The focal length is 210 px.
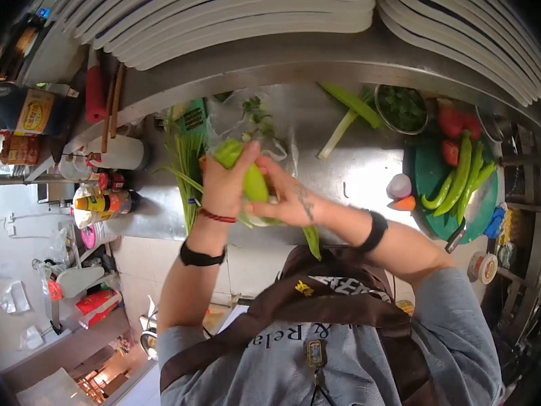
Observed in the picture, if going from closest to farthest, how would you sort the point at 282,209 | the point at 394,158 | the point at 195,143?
the point at 282,209 < the point at 394,158 < the point at 195,143

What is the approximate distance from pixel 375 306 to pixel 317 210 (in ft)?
0.533

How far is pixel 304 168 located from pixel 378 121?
0.859ft

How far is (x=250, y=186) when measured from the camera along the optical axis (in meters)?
0.319

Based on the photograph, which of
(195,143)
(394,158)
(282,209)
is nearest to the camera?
(282,209)

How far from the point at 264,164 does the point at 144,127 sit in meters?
0.614

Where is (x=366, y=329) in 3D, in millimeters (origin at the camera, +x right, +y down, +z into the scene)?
(115, 148, 193)

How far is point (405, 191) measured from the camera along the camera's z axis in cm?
48.4

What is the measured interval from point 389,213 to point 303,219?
0.384 metres

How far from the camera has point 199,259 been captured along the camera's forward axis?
28.9 centimetres

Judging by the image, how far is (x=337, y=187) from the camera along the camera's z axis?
56.1 centimetres

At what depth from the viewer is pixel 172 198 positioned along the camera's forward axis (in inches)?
26.07

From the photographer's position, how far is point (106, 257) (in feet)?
5.630

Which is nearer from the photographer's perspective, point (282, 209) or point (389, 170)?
point (282, 209)

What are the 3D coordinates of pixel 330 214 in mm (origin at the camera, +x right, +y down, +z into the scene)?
(86, 16, 289)

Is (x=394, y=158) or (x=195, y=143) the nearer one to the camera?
(x=394, y=158)

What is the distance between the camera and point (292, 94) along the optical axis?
51.6 centimetres

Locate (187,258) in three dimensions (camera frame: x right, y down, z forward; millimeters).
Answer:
(-123, 82, 281)

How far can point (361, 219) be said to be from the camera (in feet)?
0.916

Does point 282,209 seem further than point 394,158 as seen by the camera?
No

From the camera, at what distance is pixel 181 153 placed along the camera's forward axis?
604 mm

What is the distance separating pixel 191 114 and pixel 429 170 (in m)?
0.761

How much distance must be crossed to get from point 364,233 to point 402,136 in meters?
0.434
